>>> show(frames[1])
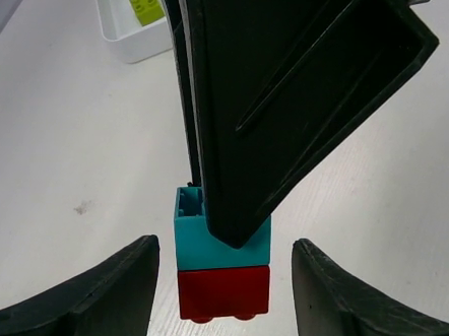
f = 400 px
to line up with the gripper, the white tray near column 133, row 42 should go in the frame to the right.
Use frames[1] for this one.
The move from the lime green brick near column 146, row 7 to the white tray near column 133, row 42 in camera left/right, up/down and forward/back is 0.9 centimetres left, 5.2 centimetres down and 2.6 centimetres back.
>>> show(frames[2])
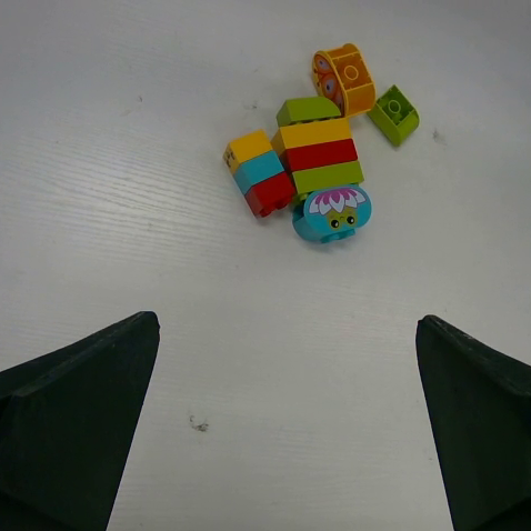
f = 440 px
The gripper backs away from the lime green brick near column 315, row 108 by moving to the left.
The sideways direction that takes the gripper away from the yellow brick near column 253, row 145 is right.
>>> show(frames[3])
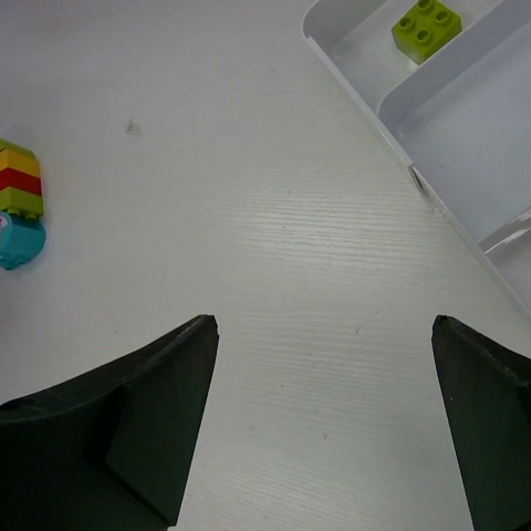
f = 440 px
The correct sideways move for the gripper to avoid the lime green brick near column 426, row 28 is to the left.
